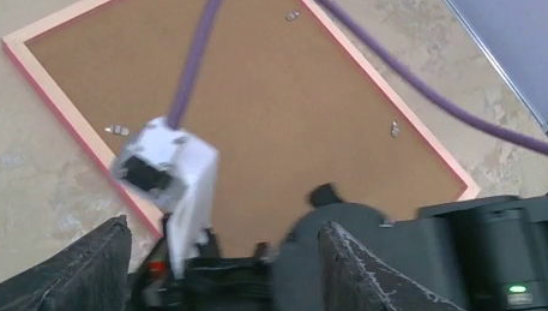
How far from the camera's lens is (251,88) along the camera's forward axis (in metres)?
0.57

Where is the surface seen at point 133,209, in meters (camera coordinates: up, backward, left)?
(-0.050, -0.475, 0.131)

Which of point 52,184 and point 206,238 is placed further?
point 52,184

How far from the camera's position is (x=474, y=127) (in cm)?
68.4

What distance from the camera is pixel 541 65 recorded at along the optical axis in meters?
0.76

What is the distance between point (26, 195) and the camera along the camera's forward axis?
1.456ft

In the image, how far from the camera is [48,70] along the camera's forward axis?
49.0 centimetres

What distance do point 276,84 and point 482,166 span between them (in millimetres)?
289

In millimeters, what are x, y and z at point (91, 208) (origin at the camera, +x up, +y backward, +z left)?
(-48, -461, 166)

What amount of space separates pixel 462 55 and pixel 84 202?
21.36 inches

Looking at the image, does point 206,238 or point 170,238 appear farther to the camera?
point 206,238

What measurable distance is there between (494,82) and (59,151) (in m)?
0.58

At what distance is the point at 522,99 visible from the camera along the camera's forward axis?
781 mm

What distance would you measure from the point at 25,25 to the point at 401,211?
1.453 ft

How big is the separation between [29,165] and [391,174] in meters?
0.39

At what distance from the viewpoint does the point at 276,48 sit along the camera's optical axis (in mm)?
608

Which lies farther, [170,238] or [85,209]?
[85,209]

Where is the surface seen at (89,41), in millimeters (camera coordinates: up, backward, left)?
(117, -520, 191)

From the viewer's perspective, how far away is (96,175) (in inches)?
18.67

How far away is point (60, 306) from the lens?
88mm

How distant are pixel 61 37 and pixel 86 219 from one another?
0.622 feet

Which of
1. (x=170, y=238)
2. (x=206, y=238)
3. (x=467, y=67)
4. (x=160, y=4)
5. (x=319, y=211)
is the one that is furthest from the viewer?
(x=467, y=67)

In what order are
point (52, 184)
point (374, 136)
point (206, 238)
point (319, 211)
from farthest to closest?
1. point (374, 136)
2. point (52, 184)
3. point (206, 238)
4. point (319, 211)
